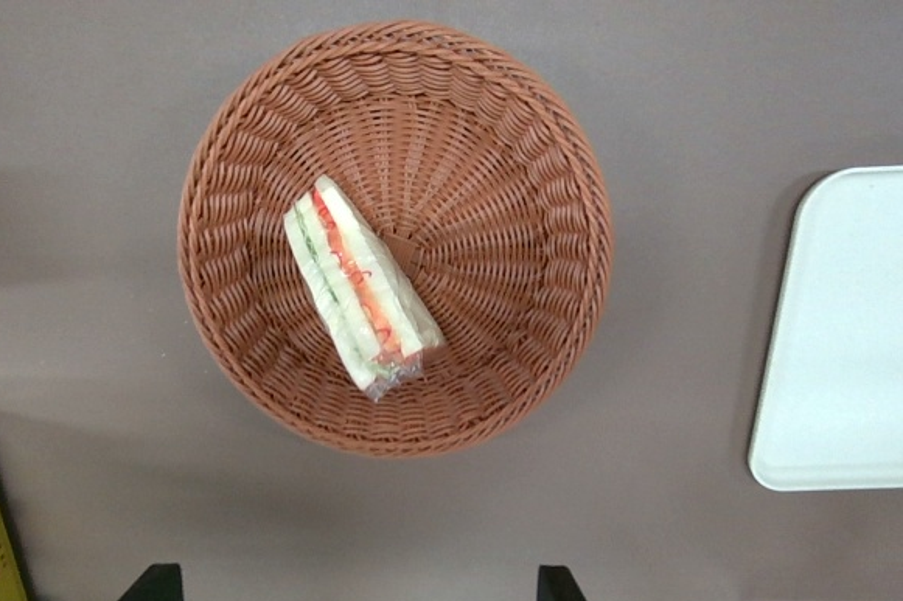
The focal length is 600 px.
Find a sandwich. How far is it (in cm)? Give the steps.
Position in the image: (361, 303)
Edges: (317, 309), (393, 260)
Span in pixels = √((393 - 317)² + (309 - 260)²) = 90 px
Real span ≈ 5.7 cm
Distance from the camera = focal length × real span / span in pixels = 600 × 5.7 / 90 = 38.0 cm
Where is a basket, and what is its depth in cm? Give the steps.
Position in the image: (515, 187)
Edges: (179, 239), (611, 239)
Span in pixels = 611 - 179 = 432 px
Real span ≈ 28.6 cm
Distance from the camera = focal length × real span / span in pixels = 600 × 28.6 / 432 = 39.7 cm
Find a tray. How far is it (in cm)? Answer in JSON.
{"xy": [841, 326], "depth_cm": 47.0}
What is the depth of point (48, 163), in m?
0.436
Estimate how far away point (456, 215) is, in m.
0.428
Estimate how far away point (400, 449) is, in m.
0.460
